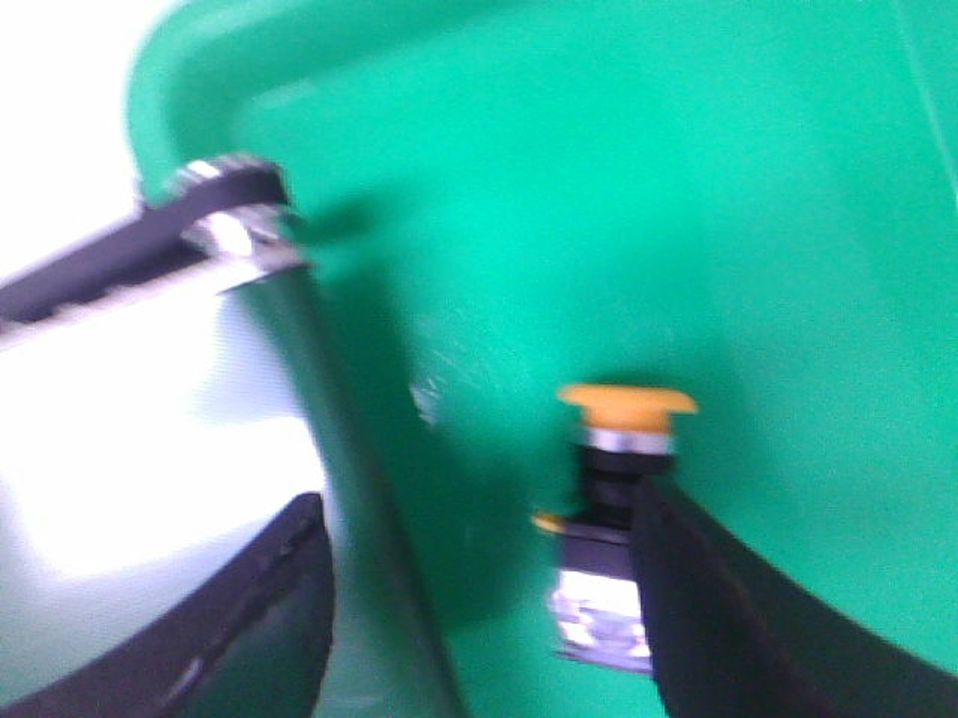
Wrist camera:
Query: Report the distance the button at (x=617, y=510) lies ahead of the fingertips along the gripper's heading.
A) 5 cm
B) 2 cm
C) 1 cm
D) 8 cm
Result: D
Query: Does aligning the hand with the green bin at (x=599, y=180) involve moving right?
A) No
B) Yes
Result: B
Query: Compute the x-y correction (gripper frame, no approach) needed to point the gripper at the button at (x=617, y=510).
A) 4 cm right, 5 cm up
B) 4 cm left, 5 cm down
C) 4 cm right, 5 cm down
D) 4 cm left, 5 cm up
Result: C
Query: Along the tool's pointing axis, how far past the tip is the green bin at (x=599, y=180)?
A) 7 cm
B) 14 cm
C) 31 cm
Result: B
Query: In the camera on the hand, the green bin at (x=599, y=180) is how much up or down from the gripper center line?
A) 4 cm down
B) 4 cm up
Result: B
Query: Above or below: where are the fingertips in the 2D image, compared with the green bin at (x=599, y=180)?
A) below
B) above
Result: A
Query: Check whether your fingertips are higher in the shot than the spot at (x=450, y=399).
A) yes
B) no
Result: B
